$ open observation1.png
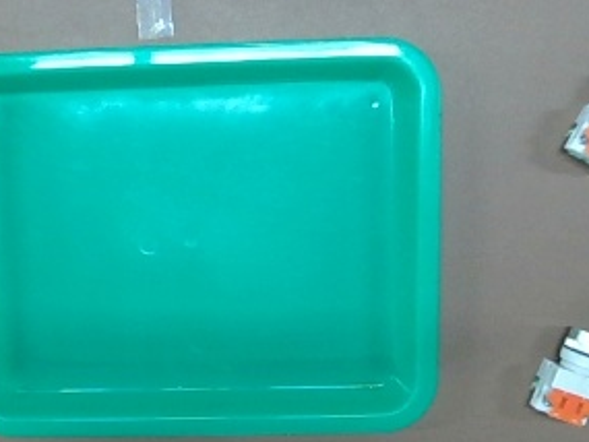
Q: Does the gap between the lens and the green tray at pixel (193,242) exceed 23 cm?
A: Yes.
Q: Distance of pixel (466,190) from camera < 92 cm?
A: Yes.
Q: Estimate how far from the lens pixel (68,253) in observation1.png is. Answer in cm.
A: 56.2
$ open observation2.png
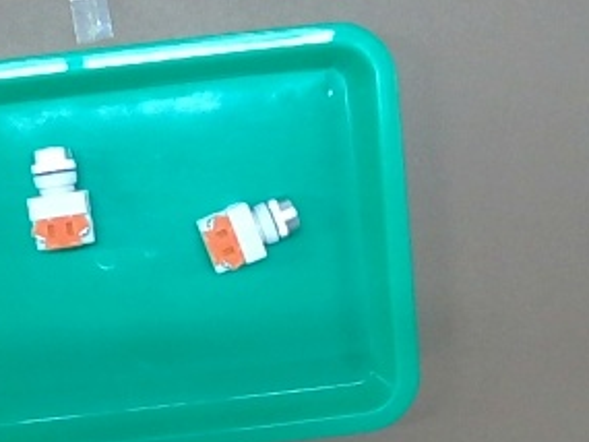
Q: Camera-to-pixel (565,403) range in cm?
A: 59.8
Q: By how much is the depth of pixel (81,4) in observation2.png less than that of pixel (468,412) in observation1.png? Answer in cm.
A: 8.8
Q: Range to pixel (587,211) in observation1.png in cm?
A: 59.6
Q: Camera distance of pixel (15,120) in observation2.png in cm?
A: 51.3
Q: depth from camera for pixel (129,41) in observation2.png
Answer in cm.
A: 52.4
